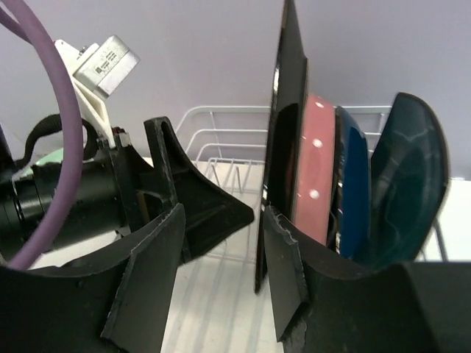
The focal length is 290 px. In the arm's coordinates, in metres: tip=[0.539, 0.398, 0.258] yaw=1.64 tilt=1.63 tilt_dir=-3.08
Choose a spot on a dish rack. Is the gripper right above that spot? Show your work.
Dish rack: pixel (216, 314)
Where the gripper would land: (271, 334)
Offset right in the picture ≈ -0.061 m
Offset up in the picture ≈ 0.024 m
Picture right, in the arm's axes = (cos(yaw), sin(yaw)) = (cos(1.64), sin(1.64)) = (-0.069, 0.998)
Picture up, in the arm's axes = (-sin(yaw), cos(yaw)) = (-0.998, -0.069)
Move = offset right * picture right + offset up * picture up = -0.061 * (-0.069, 0.998) + 0.024 * (-0.998, -0.069) = (-0.020, -0.063) m
Goal = tip + move = (0.539, 0.398) + (-0.020, -0.063) = (0.519, 0.335) m
Distance to move = sqrt((-0.020)^2 + (-0.063)^2) = 0.066 m
Lined up (within 0.02 m)? 0.066 >= 0.02, so no
